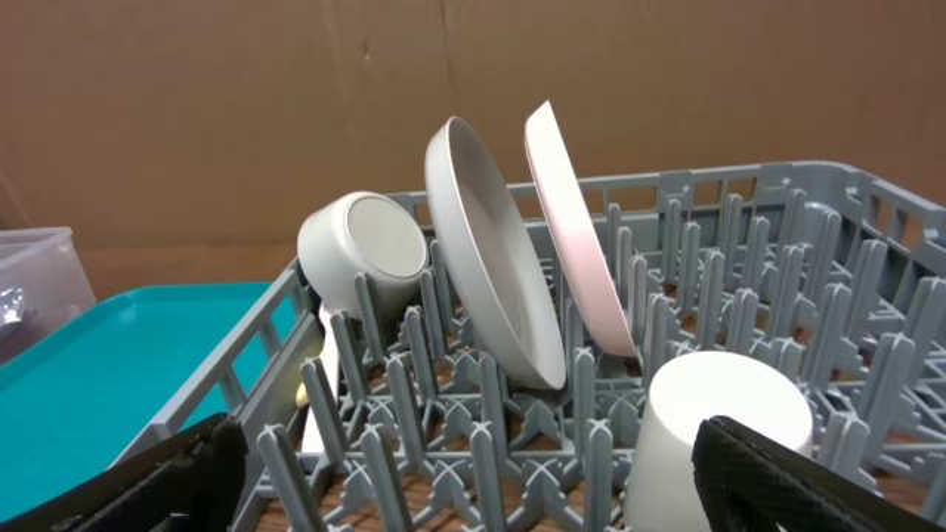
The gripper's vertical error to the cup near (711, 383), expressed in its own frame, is 53 mm down.
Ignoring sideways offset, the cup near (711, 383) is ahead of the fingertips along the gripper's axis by 84 mm.
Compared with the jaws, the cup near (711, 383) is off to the right.
